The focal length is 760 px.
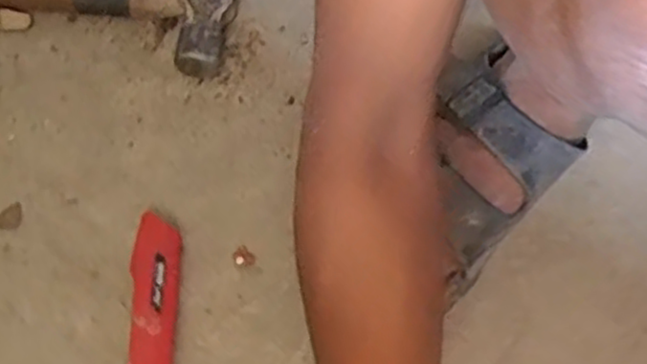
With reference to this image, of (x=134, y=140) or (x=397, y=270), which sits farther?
(x=134, y=140)

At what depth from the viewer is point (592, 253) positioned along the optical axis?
0.559 meters

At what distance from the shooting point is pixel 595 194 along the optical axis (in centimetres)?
56.9

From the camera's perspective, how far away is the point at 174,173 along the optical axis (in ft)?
1.790

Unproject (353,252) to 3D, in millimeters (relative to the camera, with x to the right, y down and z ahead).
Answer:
(14, 34, 370)

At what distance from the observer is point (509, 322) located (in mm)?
538

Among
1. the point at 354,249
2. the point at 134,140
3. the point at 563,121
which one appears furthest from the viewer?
the point at 134,140

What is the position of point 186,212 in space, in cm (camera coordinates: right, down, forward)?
(-9.7, 2.1, 53.1)

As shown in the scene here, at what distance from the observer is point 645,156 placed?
57.6 centimetres

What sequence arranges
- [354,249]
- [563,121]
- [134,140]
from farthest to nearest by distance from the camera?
[134,140], [563,121], [354,249]

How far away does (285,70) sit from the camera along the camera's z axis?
0.588 meters

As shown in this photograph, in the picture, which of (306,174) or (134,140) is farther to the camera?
(134,140)

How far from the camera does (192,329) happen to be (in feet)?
1.663

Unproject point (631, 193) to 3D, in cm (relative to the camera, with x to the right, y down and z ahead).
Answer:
(21.7, 0.8, 57.1)

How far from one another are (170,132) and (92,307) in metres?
0.143

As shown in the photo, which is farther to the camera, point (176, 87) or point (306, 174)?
point (176, 87)

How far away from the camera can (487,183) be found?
510 millimetres

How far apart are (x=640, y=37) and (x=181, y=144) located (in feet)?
1.465

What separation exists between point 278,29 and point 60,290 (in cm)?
26.3

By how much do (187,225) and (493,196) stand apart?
207mm

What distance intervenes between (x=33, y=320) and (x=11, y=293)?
2.5cm

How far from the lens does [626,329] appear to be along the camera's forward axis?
542mm

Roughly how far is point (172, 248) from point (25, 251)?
0.347 ft
